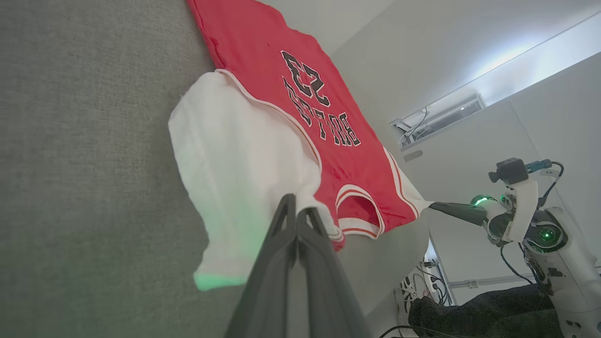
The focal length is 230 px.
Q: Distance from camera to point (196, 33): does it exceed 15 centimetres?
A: Yes
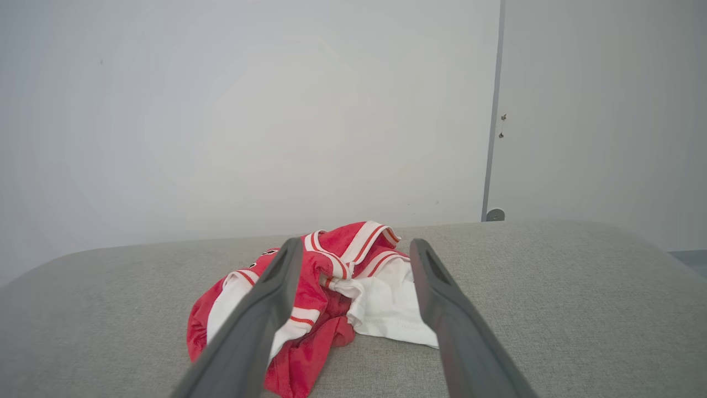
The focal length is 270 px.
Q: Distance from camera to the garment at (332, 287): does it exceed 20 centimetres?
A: Yes
